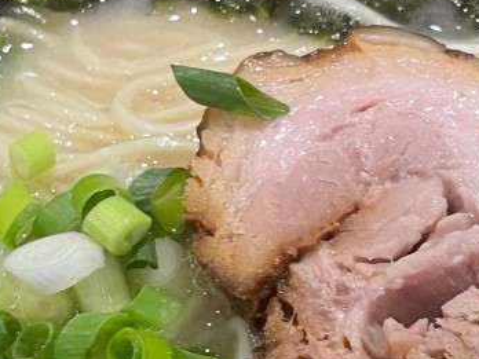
What length does the chopped green onion near (226, 92) have in meters? No need to be exact. Digits only.
0.02
Report the depth value at the chopped green onion near (226, 92). Report lengths in meters. No need to be exact. Digits only.
0.26
